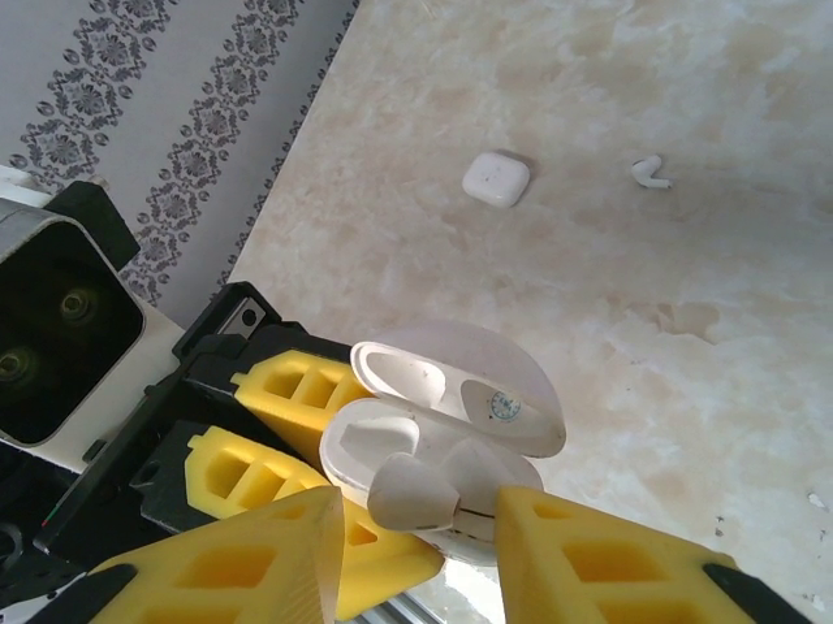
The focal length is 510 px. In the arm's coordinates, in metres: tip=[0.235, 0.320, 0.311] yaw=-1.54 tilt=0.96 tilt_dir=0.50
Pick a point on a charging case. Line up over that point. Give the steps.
Charging case: pixel (358, 449)
Going straight down, the gripper lands at: (430, 510)
Offset right in the picture ≈ -0.019 m
Offset up in the picture ≈ 0.013 m
Picture right, in the arm's axes = (cos(yaw), sin(yaw)) = (cos(-1.54), sin(-1.54)) = (0.031, -1.000)
Picture up, in the arm's axes = (-sin(yaw), cos(yaw)) = (1.000, 0.031)
Move = offset right · picture right + offset up · picture up = -0.019 · (0.031, -1.000) + 0.013 · (1.000, 0.031) = (0.012, 0.019) m
New position = tip + move = (0.235, 0.320) + (0.012, 0.019) = (0.247, 0.339) m
Distance to move = √(0.012² + 0.019²) = 0.022 m
Lined up before moving (within 0.02 m)? 0.022 ≥ 0.02, so no
